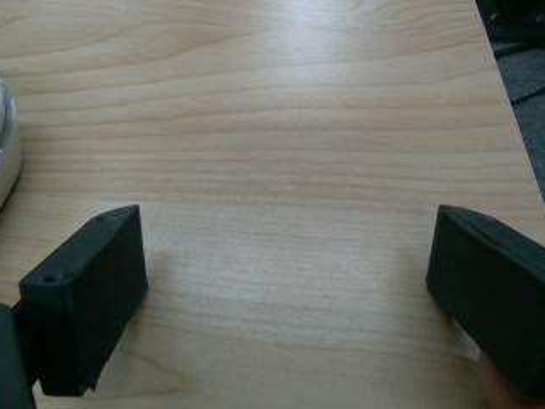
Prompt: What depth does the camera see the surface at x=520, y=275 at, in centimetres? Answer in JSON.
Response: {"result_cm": 6.5}

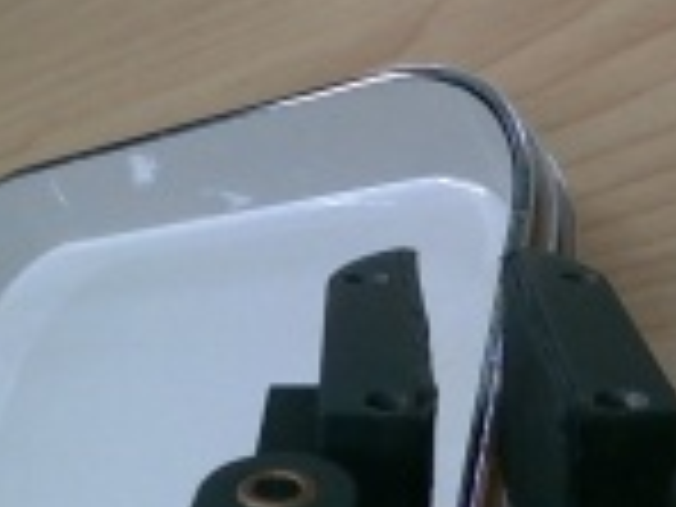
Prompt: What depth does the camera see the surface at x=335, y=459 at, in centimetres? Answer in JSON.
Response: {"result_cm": 7.6}

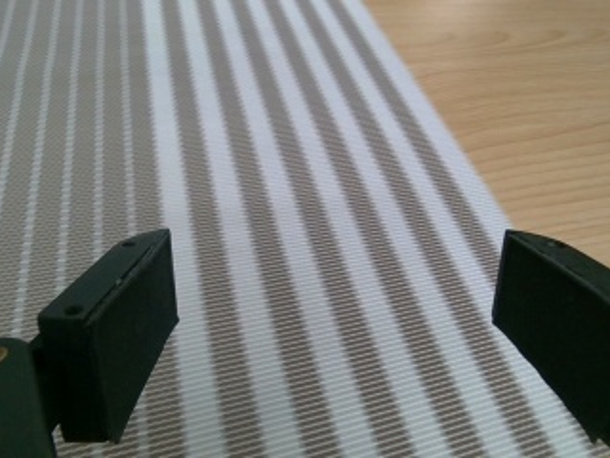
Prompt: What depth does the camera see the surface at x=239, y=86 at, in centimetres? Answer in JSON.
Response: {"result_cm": 22.4}

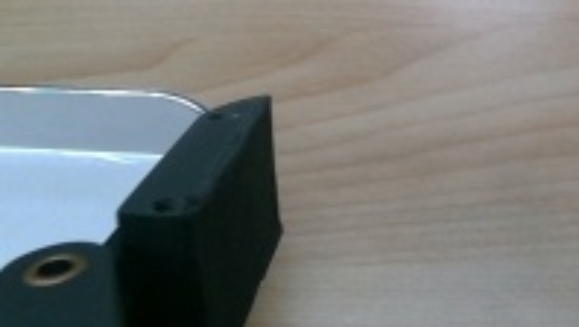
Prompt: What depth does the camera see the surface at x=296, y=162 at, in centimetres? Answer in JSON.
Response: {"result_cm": 18.8}

